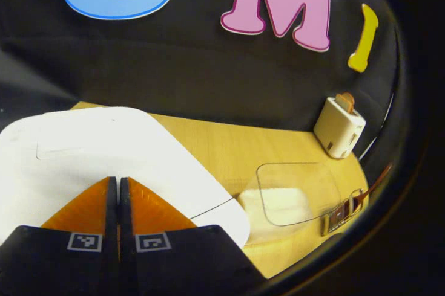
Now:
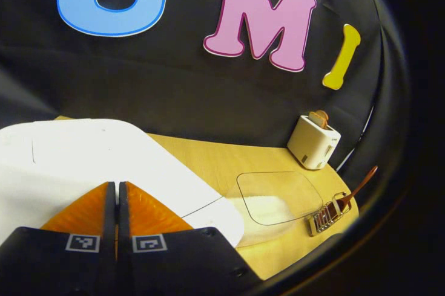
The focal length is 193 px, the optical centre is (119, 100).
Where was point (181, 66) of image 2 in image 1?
[199, 46]
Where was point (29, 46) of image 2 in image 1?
[42, 36]
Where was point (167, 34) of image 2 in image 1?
[181, 14]
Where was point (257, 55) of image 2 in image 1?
[280, 33]
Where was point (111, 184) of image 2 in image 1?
[112, 180]
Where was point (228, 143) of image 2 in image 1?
[253, 126]
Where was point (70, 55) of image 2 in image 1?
[84, 41]
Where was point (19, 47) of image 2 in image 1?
[32, 38]
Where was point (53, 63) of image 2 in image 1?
[68, 51]
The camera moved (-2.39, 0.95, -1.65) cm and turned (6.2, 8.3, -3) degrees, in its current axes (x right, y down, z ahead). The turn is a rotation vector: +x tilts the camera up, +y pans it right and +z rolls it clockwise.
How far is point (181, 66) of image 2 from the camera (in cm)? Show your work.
In image 1: (199, 46)
Lens distortion: too large to triangulate
Estimated depth ≈ 47.5 cm
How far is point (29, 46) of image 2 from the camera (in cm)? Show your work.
In image 1: (42, 36)
Lens distortion: too large to triangulate
Estimated depth ≈ 52.1 cm
